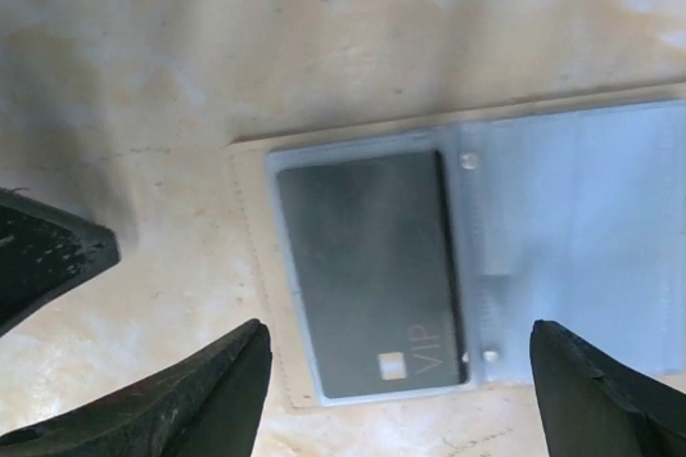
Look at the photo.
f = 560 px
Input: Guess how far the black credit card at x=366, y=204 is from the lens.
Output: 0.190 m
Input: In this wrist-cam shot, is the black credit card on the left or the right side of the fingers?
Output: Left
